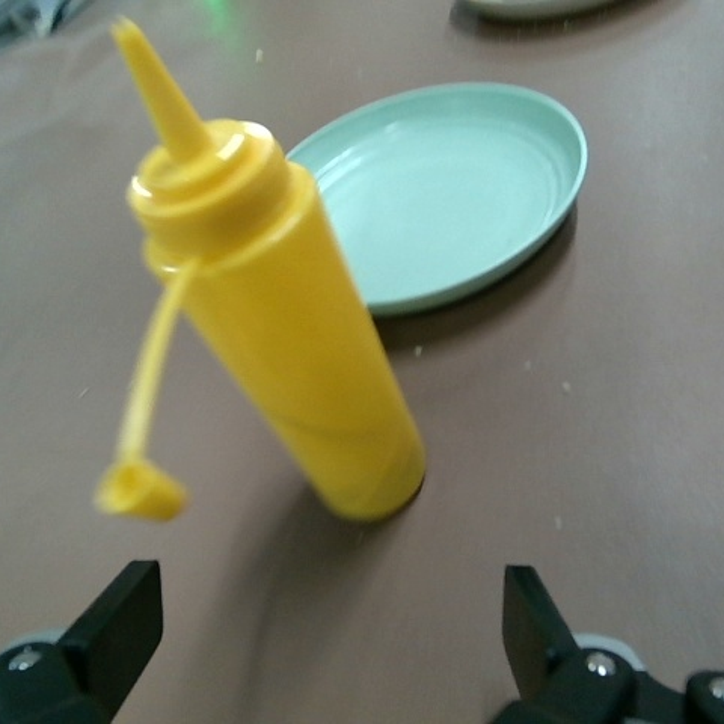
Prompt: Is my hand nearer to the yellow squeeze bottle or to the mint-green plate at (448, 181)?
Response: The yellow squeeze bottle.

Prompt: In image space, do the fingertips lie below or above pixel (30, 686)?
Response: Above.

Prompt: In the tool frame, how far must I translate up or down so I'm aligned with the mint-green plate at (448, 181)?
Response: Up 5.8 inches.

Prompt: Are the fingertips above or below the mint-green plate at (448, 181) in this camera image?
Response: Below.

